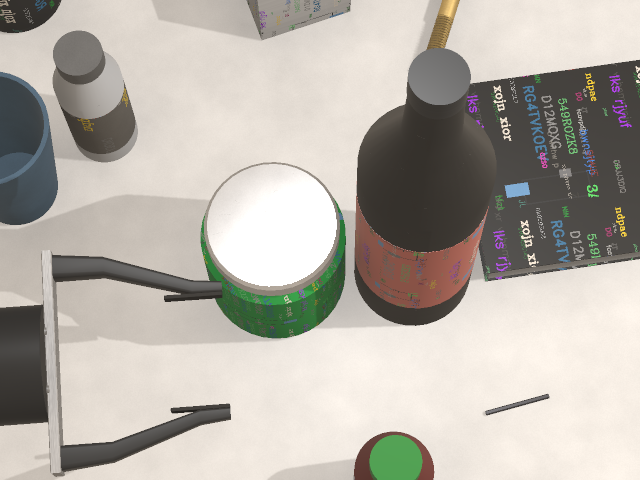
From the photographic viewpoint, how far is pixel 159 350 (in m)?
1.031

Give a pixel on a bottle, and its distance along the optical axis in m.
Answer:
(422, 196), 0.839 m

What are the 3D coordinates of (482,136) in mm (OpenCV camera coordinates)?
(87, -56, 858)

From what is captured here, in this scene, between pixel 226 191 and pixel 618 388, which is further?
pixel 618 388

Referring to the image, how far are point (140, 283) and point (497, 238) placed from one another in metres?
0.239

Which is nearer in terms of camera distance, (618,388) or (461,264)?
(461,264)

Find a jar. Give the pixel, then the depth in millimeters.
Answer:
(275, 249), 945 millimeters

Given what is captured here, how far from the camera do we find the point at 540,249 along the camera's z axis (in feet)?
3.383

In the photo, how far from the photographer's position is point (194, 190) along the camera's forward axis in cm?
106.6

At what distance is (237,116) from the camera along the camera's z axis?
1083mm

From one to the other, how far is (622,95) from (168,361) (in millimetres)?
348

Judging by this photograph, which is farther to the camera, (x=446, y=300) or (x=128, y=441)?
(x=446, y=300)

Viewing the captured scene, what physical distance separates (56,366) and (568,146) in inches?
14.46

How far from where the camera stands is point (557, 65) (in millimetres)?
1093

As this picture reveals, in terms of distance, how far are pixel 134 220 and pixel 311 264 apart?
169 mm

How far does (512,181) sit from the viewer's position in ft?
3.434

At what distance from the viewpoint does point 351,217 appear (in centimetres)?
105.9

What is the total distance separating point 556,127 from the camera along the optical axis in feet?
3.473

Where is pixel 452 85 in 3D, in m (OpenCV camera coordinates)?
(0.063, -0.073, 0.760)
